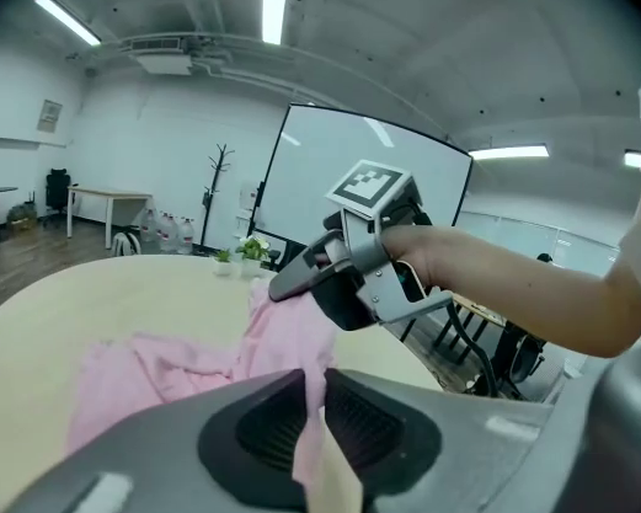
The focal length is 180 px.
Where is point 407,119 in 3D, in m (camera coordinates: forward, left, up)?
(2.957, -1.626, 2.577)

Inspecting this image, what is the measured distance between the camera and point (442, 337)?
216.7 centimetres

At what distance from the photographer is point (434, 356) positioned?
6.465 feet

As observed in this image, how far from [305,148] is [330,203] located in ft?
1.27

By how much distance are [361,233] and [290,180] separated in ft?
3.61

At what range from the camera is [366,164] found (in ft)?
0.64

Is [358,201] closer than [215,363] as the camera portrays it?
Yes

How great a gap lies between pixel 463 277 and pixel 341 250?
11.7 centimetres

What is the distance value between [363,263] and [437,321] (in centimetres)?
407.3

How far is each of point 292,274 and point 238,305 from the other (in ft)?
1.03

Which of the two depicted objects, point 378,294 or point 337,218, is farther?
point 337,218

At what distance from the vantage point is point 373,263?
0.15 metres

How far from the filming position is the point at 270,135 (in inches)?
105.30

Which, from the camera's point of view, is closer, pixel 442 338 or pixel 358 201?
pixel 358 201

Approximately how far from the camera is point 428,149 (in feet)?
3.09

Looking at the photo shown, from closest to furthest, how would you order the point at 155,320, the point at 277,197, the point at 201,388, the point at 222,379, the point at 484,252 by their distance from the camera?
the point at 484,252
the point at 201,388
the point at 222,379
the point at 155,320
the point at 277,197

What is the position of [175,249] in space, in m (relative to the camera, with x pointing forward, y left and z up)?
(2.444, 2.249, 0.167)

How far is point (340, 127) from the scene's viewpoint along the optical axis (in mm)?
1026

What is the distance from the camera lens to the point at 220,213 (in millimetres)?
2707

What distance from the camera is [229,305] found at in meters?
0.42

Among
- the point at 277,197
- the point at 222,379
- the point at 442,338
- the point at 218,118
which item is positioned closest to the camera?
the point at 222,379

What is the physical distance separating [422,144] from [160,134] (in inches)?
144.01

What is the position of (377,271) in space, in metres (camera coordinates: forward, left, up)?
(0.156, -0.048, -0.012)
